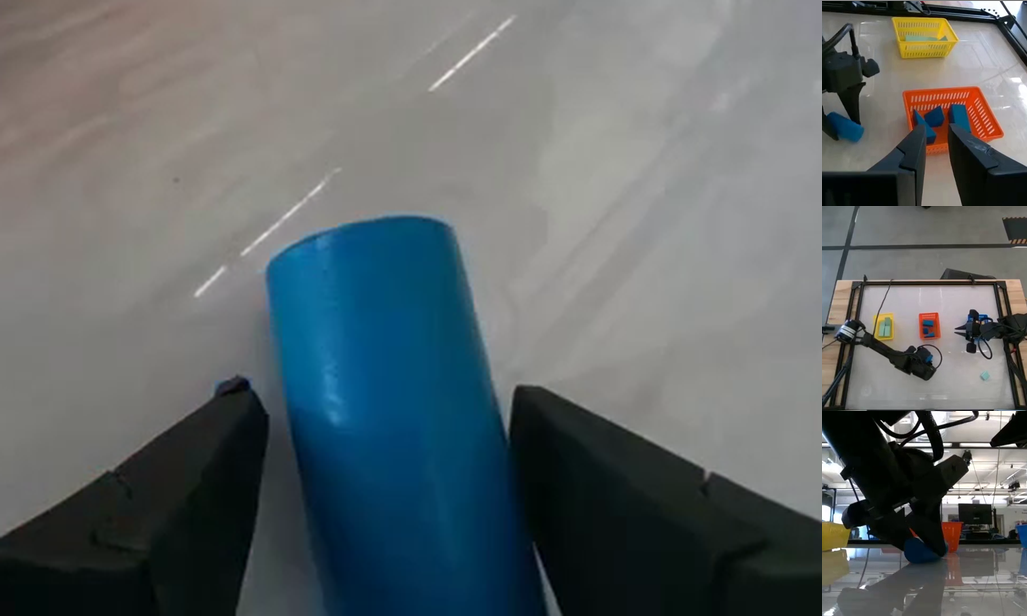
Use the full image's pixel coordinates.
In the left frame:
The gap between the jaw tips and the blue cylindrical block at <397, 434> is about 1.9 centimeters.
